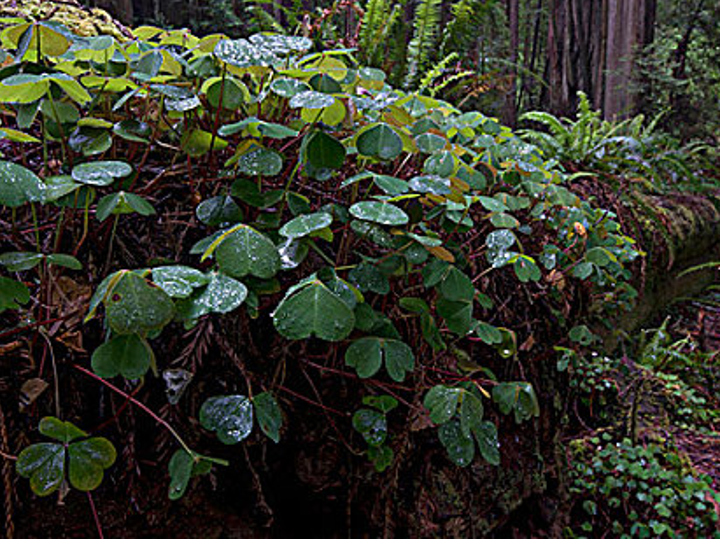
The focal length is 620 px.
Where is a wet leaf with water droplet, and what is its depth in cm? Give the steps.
Location: (314, 314)
Opposite edges: (275, 312), (352, 317)
Span in pixels = sqrt((352 - 275)^2 + (317 - 312)^2) = 77 px
True span ≈ 4.8 cm
Depth = focal length * true span / span in pixels = 620 * 4.8 / 77 = 38.6 cm
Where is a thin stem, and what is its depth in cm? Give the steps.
Location: (137, 405)
Opposite edges: (76, 364), (190, 448)
Span in pixels = sqrt((190 - 76)^2 + (448 - 364)^2) = 142 px
True span ≈ 8.7 cm
Depth = focal length * true span / span in pixels = 620 * 8.7 / 142 = 38.0 cm
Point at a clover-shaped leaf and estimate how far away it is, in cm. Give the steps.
Location: (65, 459)
Opposite edges: (16, 464), (114, 454)
Span in pixels = sqrt((114 - 16)^2 + (464 - 454)^2) = 99 px
True span ≈ 5.8 cm
Depth = focal length * true span / span in pixels = 620 * 5.8 / 99 = 36.3 cm
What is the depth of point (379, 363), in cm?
42.6
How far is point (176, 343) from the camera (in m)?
0.429
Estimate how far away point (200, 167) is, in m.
0.468
